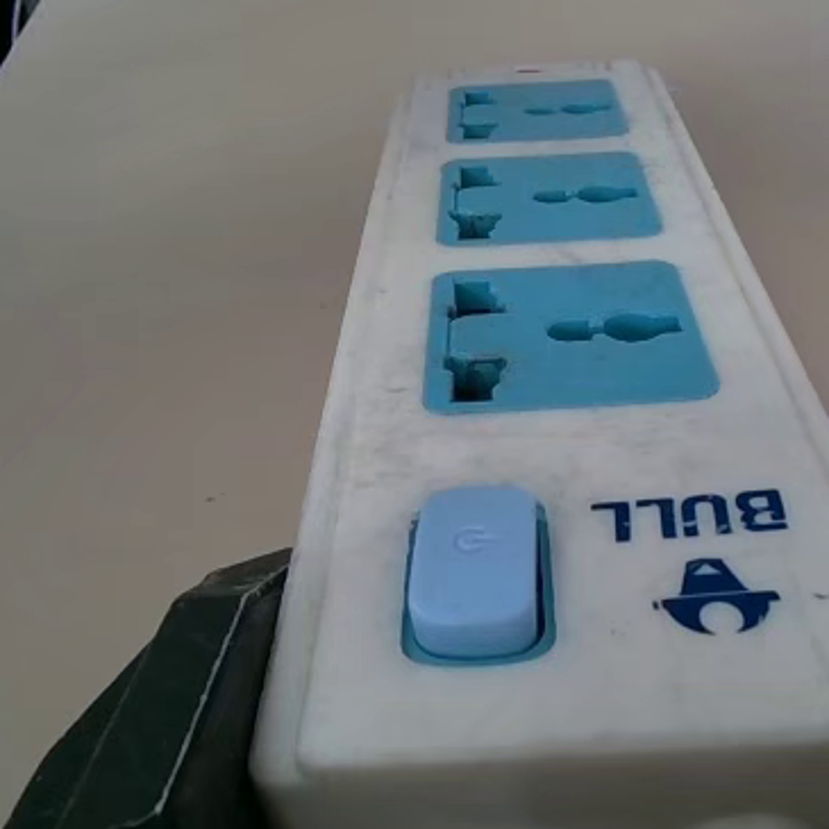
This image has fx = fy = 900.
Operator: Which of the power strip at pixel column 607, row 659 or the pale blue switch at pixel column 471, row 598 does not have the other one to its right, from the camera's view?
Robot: The power strip
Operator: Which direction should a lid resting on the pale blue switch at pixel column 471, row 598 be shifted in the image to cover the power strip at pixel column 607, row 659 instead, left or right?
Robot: Right
